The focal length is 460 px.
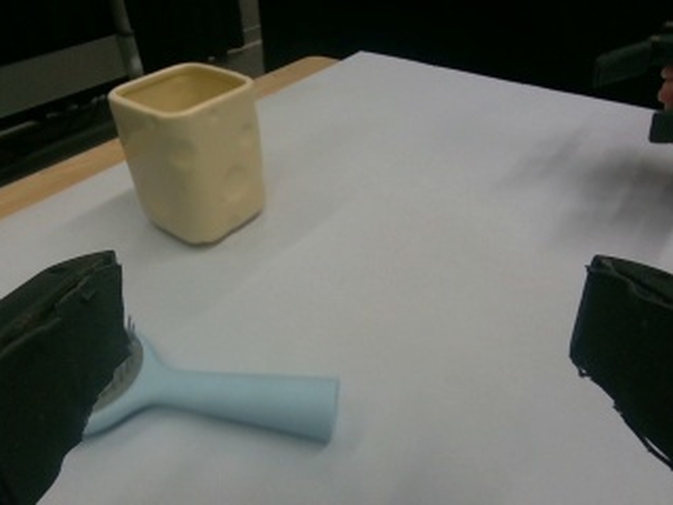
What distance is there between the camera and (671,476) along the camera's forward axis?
230 mm

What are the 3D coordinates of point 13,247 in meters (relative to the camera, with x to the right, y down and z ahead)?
(-0.262, -0.004, 0.348)

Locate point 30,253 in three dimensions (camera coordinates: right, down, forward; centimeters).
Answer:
(-24.3, 0.1, 34.2)

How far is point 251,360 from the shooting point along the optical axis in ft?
0.89

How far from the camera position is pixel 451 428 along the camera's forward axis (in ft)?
0.80

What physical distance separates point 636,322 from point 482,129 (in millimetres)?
466

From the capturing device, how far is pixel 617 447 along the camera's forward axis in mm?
239

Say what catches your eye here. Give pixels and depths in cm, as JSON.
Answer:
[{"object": "cup", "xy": [190, 152], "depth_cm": 29.4}]

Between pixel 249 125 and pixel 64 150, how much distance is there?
1790 millimetres

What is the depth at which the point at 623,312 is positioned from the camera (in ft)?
0.26

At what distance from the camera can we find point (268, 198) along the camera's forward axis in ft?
1.32

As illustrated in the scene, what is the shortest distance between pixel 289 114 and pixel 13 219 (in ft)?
1.01

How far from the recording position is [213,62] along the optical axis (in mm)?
2411

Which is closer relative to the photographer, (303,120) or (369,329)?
(369,329)

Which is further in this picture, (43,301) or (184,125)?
(184,125)

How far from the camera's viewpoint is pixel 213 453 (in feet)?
0.75

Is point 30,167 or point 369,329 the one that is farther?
point 30,167

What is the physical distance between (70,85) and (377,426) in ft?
5.87
